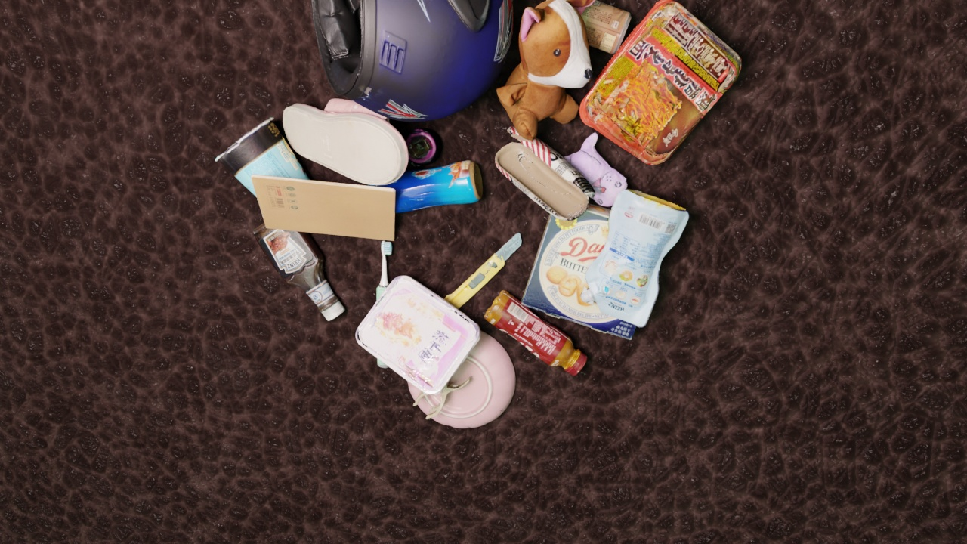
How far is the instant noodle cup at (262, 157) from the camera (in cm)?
109.5
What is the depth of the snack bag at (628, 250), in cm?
101.4
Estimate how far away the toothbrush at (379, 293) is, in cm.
116.6
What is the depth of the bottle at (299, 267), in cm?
116.3
